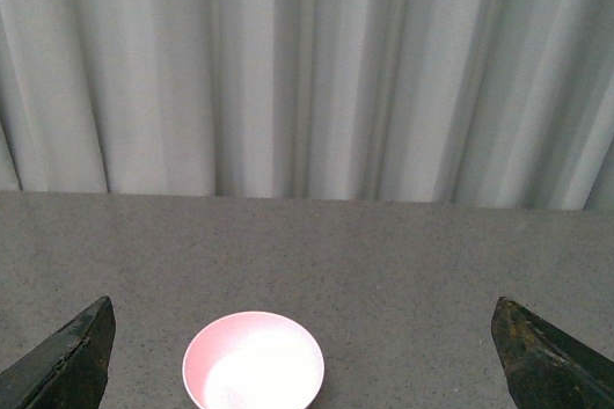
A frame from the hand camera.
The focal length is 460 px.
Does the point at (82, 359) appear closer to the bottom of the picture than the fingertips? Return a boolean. True.
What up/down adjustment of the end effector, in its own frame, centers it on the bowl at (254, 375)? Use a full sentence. The tool-frame vertical offset from the gripper line to the bowl comes out to 0.291 m down.
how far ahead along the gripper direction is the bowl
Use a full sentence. Along the tool axis, the bowl sits beyond the tool tip by 0.222 m.
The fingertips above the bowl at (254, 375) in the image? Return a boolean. True.
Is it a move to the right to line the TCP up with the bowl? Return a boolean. False
